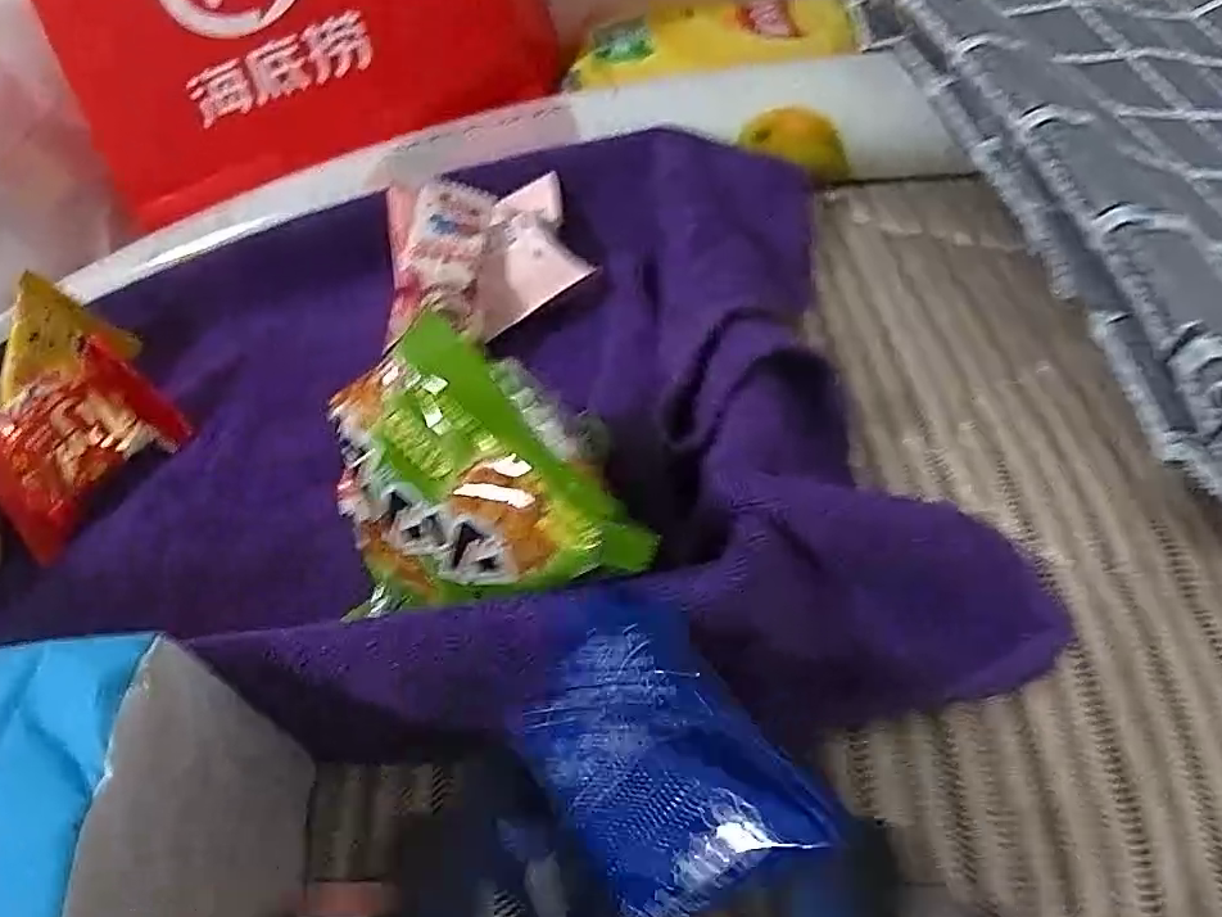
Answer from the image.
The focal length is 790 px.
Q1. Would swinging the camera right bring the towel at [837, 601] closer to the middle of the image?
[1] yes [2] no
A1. [1]

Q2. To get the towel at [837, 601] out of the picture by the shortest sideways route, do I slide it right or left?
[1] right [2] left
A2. [1]

